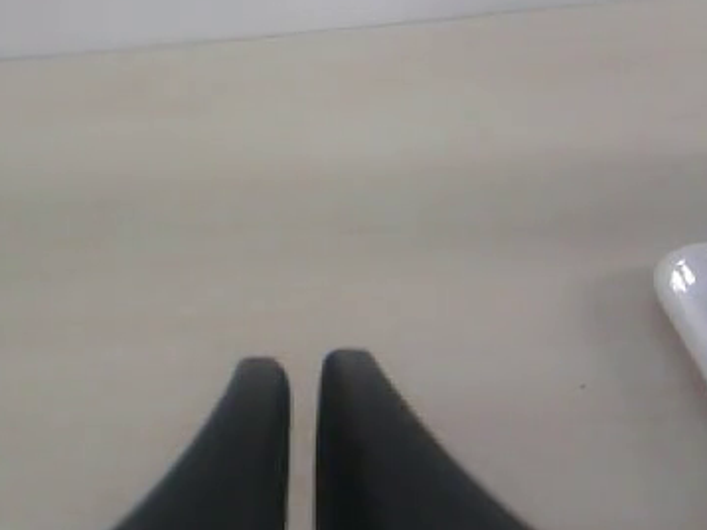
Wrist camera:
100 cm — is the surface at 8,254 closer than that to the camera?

Yep

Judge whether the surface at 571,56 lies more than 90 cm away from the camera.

Nope

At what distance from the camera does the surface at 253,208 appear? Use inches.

18.6 in

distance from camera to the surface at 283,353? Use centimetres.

38.4 cm

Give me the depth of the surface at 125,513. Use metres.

0.323 m

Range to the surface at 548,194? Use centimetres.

47.3 cm

